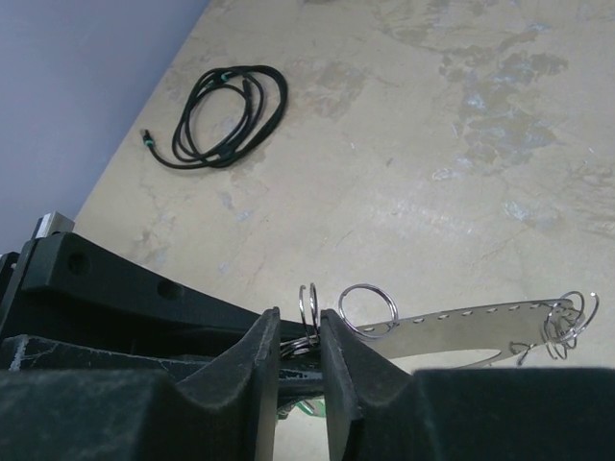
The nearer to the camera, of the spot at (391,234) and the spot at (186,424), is the spot at (186,424).
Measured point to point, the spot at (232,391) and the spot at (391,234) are 36.7 cm apart.
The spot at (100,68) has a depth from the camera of 67.0 cm.
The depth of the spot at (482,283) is 37.1 cm.
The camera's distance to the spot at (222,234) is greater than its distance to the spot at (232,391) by 45.5 cm.
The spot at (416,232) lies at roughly 41.7 cm from the camera.
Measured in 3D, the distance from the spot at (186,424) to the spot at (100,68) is 75.9 cm.
